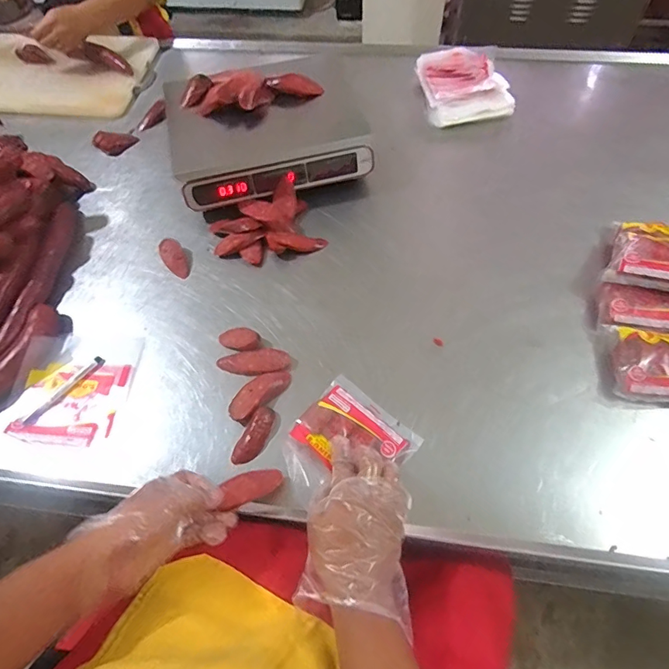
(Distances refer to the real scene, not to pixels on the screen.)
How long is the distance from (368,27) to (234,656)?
2163 mm

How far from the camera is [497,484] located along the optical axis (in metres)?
0.585

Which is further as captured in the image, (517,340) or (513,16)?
(513,16)

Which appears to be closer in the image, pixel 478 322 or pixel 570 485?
pixel 570 485

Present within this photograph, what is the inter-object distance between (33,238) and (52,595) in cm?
58.2

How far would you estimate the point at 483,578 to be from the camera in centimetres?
57.7

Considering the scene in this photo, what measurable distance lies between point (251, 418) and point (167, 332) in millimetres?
216

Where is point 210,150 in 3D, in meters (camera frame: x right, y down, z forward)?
(-0.229, -0.341, 0.834)

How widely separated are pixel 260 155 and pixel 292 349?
41.3cm

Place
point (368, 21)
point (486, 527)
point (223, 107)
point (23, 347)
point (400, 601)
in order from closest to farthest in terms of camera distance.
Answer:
point (400, 601) → point (486, 527) → point (23, 347) → point (223, 107) → point (368, 21)

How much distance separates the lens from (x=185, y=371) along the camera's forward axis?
679mm

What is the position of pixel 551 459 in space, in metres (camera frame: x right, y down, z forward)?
(0.287, 0.166, 0.596)

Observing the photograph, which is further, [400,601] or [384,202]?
[384,202]

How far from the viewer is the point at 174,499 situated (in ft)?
1.605

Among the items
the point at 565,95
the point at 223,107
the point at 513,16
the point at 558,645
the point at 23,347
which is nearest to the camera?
the point at 23,347

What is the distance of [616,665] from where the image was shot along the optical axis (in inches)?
44.31

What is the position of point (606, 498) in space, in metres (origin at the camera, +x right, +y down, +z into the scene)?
(0.346, 0.209, 0.572)

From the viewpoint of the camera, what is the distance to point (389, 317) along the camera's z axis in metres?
0.734

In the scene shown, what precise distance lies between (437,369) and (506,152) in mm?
517

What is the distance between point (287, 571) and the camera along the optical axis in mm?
546

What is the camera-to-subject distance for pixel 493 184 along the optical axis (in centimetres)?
86.7

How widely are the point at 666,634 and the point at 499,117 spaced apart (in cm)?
132.2

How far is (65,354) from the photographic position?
2.286 ft
